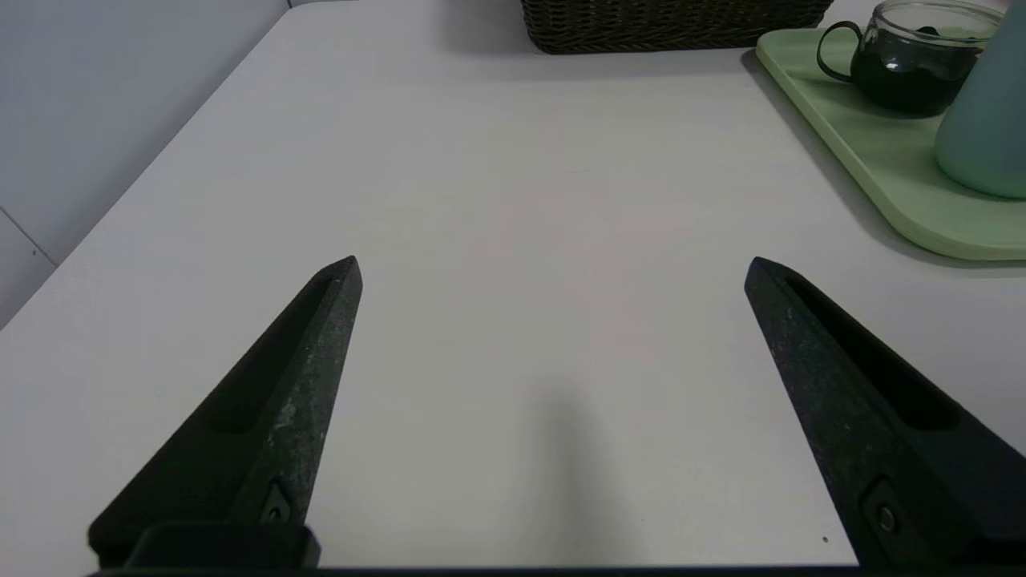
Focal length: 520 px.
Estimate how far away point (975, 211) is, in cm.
26.7
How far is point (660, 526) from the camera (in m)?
0.172
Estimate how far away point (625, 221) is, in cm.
27.8
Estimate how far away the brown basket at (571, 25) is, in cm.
41.5
